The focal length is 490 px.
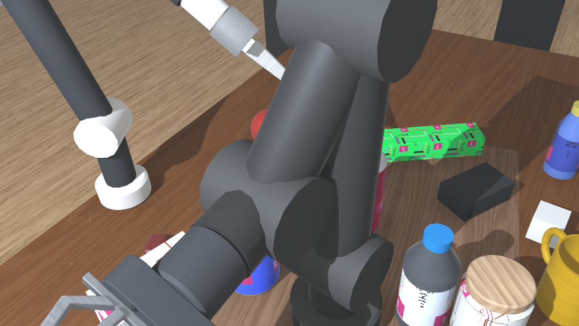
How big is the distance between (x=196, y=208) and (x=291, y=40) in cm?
44.1

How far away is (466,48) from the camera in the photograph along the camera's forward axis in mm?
1161

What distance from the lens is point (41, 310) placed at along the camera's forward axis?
0.63 m

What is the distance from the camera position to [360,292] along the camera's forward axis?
506mm

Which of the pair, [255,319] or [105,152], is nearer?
[255,319]

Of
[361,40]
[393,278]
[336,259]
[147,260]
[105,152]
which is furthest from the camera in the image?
[105,152]

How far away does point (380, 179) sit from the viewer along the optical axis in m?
0.64

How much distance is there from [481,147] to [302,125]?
547 mm

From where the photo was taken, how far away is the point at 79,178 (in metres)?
2.16

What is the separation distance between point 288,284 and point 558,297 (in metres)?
0.32

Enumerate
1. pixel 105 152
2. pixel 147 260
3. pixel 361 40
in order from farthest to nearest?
pixel 105 152 > pixel 147 260 > pixel 361 40

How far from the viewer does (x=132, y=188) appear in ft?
2.47

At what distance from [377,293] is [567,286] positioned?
0.21 metres

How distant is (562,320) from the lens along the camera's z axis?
0.58 m

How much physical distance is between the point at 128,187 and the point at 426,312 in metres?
0.47

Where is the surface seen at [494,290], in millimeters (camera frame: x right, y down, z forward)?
(214, 133, 510)

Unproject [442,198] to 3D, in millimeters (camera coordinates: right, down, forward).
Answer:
(234, 55, 745)

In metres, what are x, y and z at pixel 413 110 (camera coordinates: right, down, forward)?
(0.245, -0.104, 0.960)

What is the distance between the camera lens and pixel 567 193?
76.2cm

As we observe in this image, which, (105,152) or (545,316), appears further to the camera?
(105,152)

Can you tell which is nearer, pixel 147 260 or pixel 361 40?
pixel 361 40

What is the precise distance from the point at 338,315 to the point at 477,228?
27.7 cm

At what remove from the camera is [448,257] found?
512mm
